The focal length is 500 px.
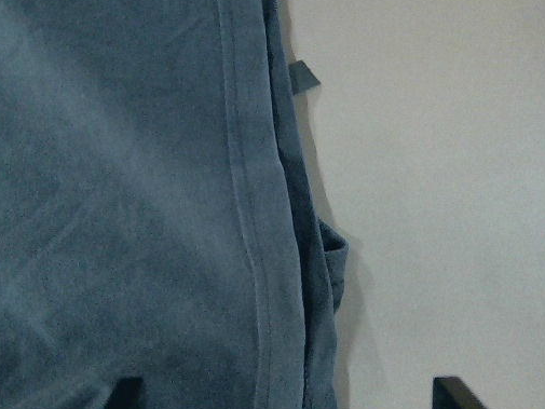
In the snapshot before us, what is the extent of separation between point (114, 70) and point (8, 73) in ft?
0.187

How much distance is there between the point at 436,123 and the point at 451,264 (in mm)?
67

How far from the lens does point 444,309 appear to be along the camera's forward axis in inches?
8.44

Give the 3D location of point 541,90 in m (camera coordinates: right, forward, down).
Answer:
(0.124, 0.236, -0.053)

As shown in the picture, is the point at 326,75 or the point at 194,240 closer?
the point at 194,240

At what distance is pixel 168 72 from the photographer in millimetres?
253

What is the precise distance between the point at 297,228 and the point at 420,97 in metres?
0.087

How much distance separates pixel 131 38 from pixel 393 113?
5.51 inches

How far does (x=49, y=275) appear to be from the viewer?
0.230 meters

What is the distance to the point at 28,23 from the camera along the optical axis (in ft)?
0.848

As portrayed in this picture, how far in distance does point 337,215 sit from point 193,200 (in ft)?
0.220

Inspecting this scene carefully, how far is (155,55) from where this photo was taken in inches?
10.11

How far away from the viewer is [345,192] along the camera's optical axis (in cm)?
23.5

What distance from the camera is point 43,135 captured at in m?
0.249

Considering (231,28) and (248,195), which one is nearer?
(248,195)

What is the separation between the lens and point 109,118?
0.813 feet

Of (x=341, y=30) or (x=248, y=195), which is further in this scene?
(x=341, y=30)

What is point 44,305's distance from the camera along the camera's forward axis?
22.7 cm

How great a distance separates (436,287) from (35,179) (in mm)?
197

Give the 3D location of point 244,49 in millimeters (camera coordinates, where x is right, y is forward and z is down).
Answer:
(-14, 254, -79)

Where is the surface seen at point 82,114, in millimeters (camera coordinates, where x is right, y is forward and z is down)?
(-96, 249, -45)
